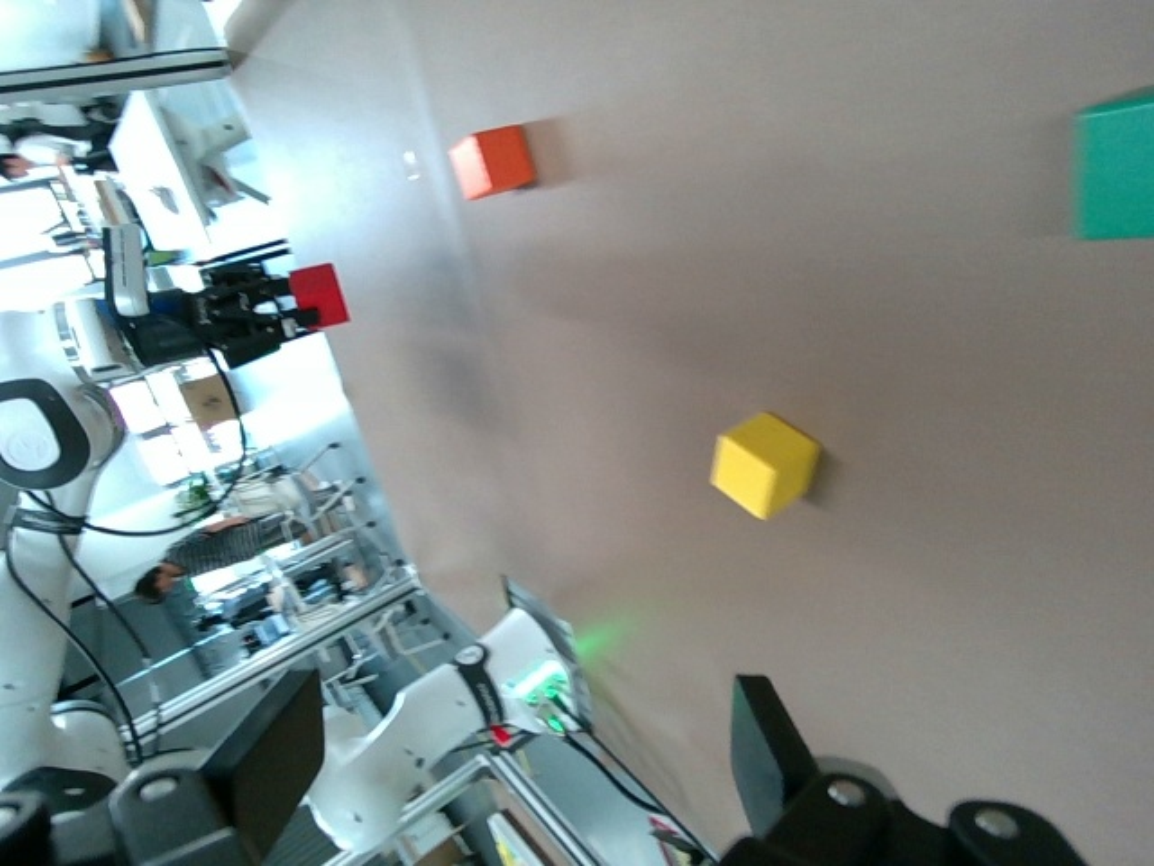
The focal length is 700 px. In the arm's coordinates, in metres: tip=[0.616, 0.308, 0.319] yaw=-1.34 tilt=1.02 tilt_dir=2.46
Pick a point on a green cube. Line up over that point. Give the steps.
Green cube: at (1115, 130)
Going straight down, the gripper lands at: (1094, 299)
Gap right in the picture: about -0.007 m (measured parallel to the ground, though from here the point appears right of the landing spot)
Gap up in the picture: about 0.081 m
Picture right, in the arm's axes = (cos(yaw), sin(yaw)) = (cos(-1.34), sin(-1.34)) = (0.229, -0.973)
Picture up, in the arm's axes = (-sin(yaw), cos(yaw)) = (0.973, 0.229)
Move = gap right * picture right + gap up * picture up = -0.007 * (0.229, -0.973) + 0.081 * (0.973, 0.229) = (0.077, 0.025) m
Target = tip + move = (0.616, 0.308) + (0.077, 0.025) = (0.693, 0.333) m
Length of the move = sqrt(0.077^2 + 0.025^2) = 0.081 m
Already lined up (within 0.02 m)? 0.081 >= 0.02, so no
